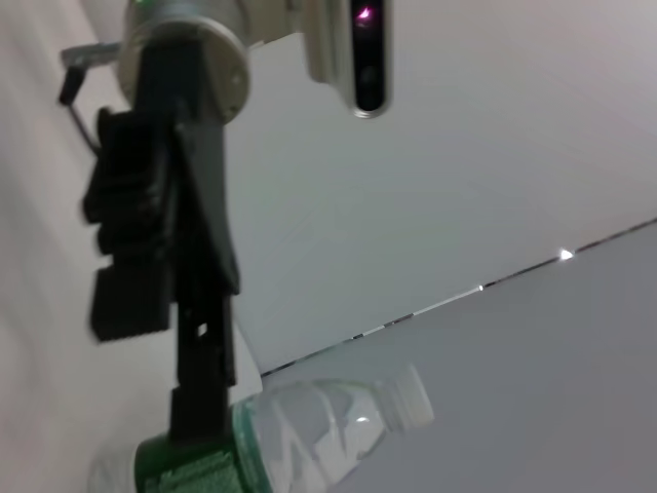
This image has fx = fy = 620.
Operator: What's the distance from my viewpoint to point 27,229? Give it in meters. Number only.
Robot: 0.360
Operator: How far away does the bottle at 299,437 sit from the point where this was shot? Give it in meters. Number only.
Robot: 0.308
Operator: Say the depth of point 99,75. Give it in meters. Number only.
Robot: 0.627
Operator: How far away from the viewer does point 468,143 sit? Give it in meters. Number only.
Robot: 0.771
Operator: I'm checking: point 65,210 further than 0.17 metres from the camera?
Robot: yes
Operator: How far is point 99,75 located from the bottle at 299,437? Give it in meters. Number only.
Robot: 0.469
